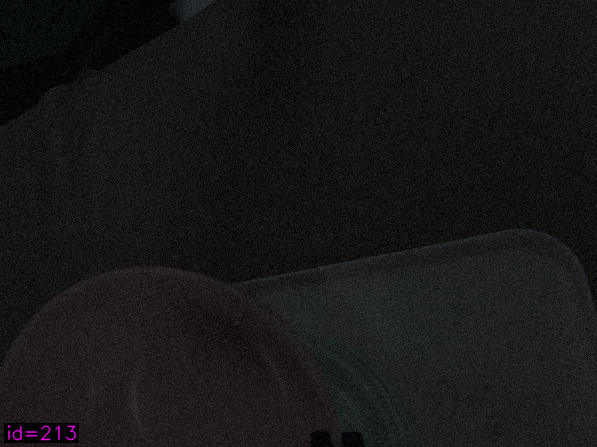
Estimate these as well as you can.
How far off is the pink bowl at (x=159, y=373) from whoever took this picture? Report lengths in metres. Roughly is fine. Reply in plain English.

0.21 m, roughly.

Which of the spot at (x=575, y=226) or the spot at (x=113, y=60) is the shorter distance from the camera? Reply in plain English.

The spot at (x=575, y=226), I think.

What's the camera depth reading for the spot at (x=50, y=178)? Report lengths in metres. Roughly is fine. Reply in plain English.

Estimated at 0.51 m.

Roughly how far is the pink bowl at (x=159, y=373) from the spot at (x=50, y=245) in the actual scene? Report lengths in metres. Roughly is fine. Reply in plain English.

It's about 0.37 m.

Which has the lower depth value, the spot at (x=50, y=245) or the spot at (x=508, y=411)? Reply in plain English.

Should be the spot at (x=508, y=411).

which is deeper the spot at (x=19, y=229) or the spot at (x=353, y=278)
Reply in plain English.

The spot at (x=19, y=229), I'd say.

